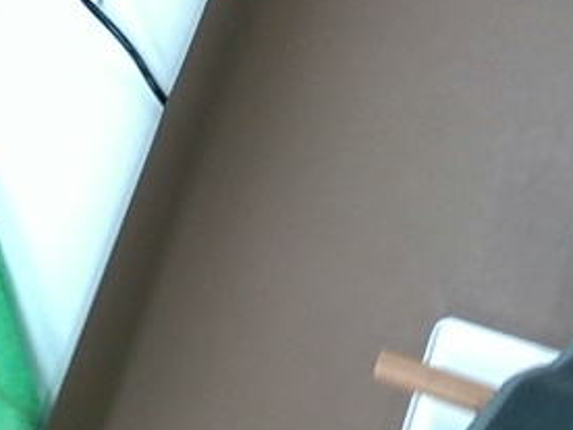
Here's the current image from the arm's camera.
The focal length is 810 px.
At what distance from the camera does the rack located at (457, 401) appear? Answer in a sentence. The distance between the lens and the rack located at (457, 401) is 35.1 centimeters.
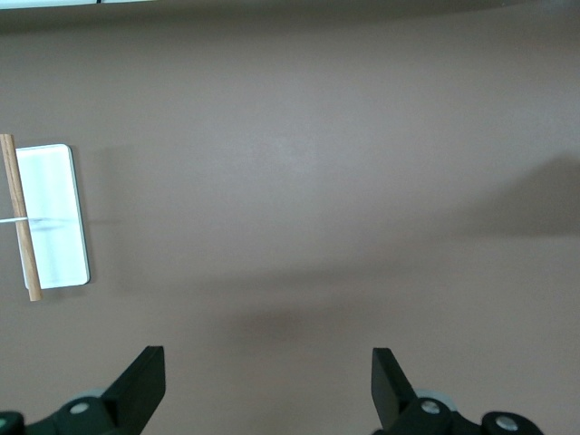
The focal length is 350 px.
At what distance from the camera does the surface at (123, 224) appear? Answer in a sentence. The distance between the lens and the surface at (123, 224) is 59.9 centimeters.
